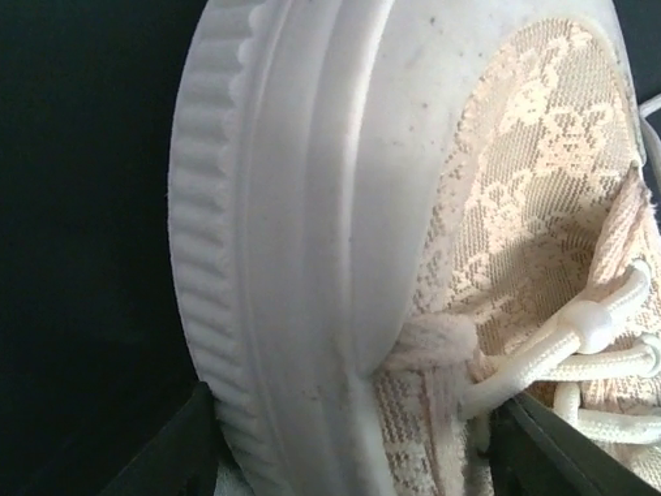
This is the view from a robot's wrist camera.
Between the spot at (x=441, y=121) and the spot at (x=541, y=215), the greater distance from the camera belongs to the spot at (x=541, y=215).
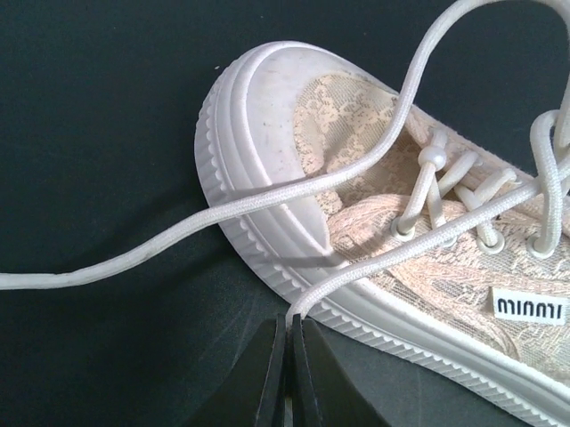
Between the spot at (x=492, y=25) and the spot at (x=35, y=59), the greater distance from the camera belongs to the spot at (x=492, y=25).
